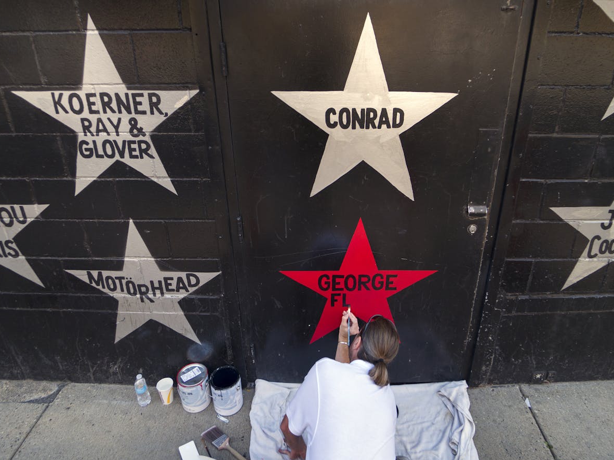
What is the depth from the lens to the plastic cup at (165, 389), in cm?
268.4
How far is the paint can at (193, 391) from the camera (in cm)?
262.1
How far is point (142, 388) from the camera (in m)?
2.691
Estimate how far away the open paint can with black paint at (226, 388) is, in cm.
260.5
